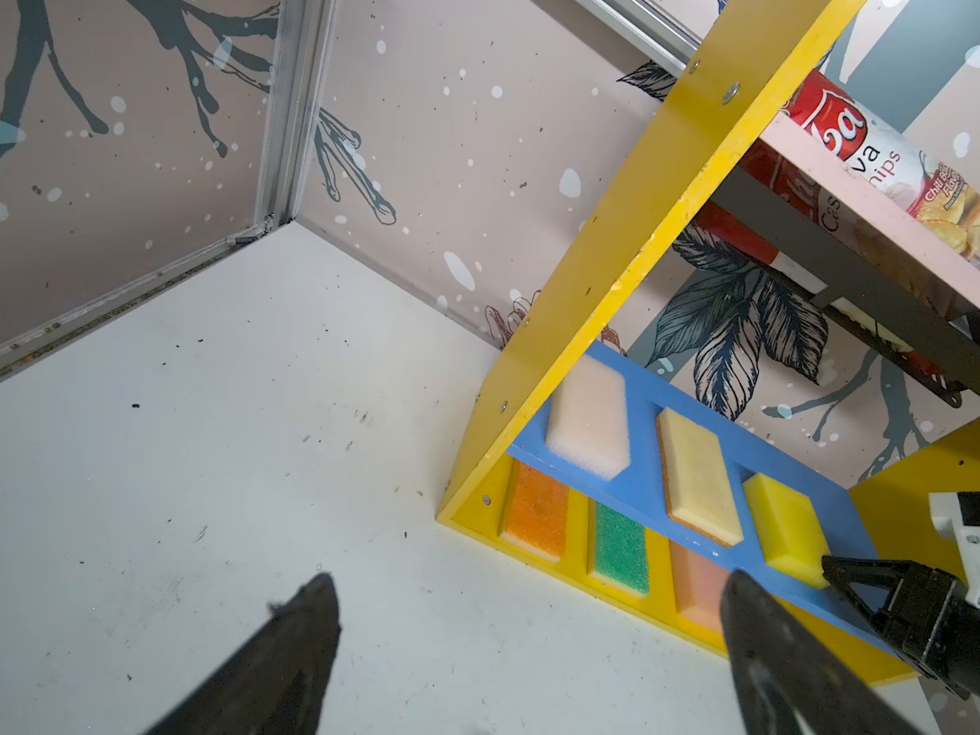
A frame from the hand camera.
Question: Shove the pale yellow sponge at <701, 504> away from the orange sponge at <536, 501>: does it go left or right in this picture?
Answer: Right.

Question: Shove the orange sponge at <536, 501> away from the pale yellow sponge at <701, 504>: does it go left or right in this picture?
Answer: Left.

